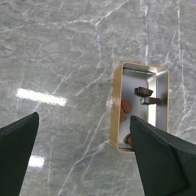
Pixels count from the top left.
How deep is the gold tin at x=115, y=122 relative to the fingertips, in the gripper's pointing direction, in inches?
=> approximately 4 in
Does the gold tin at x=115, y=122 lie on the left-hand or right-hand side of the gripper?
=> right
